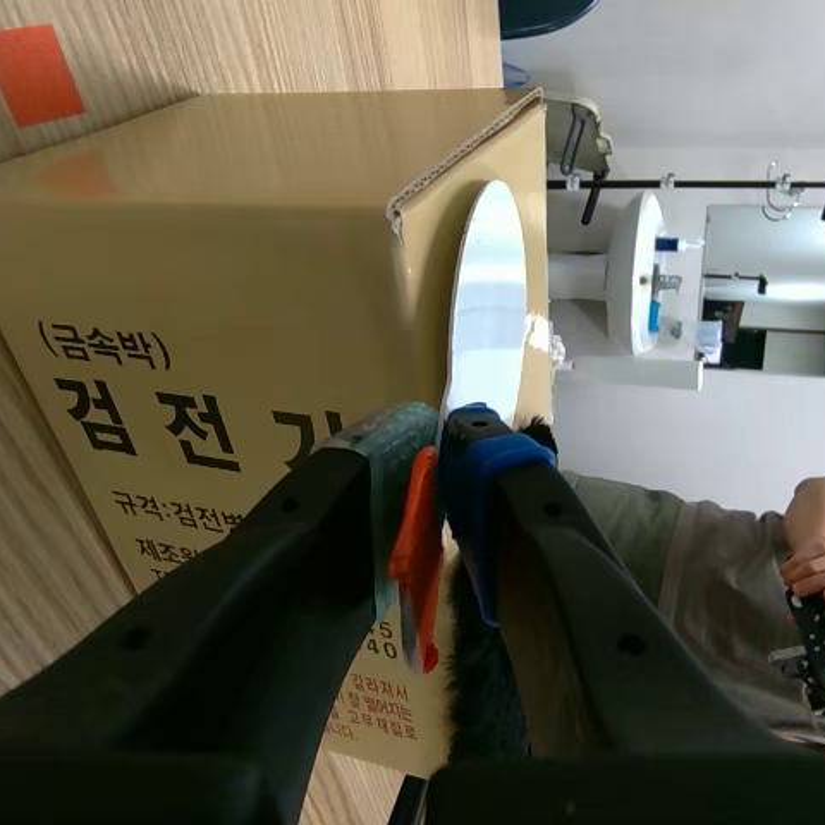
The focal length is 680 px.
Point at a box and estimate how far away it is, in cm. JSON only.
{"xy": [215, 275], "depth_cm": 11.6}
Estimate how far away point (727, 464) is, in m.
2.39
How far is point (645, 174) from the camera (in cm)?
238.9
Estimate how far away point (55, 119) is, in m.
0.16
